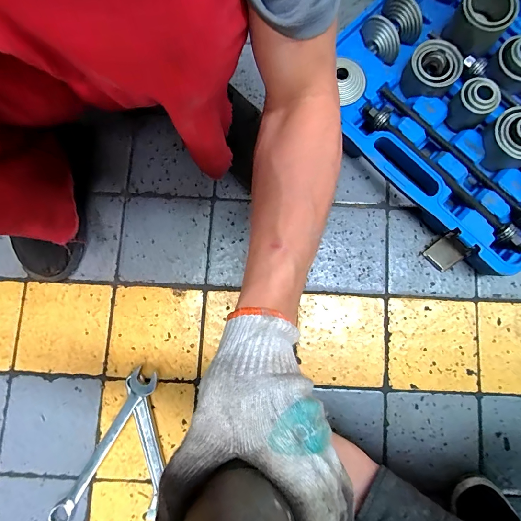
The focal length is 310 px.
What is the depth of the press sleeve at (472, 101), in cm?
52.3
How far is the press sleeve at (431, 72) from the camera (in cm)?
52.8
